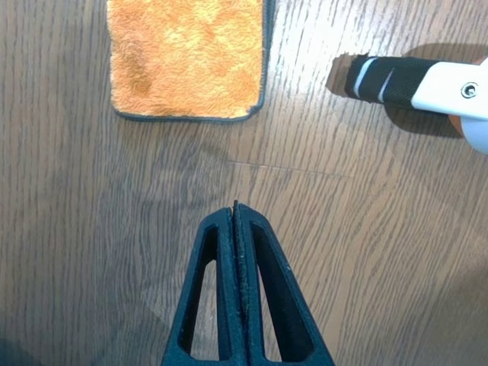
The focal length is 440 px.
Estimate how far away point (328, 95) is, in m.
0.41
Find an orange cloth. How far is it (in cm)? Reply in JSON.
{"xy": [187, 51], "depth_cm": 39.0}
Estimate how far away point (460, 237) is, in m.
0.45
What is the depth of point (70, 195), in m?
0.45
